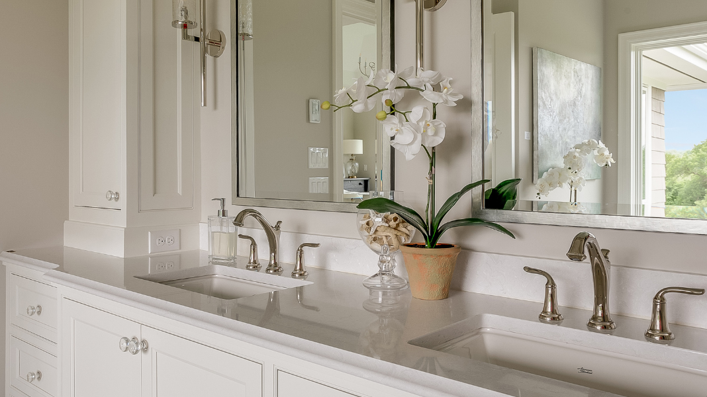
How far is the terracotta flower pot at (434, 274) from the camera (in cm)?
142.5
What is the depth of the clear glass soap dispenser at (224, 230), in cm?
201.0
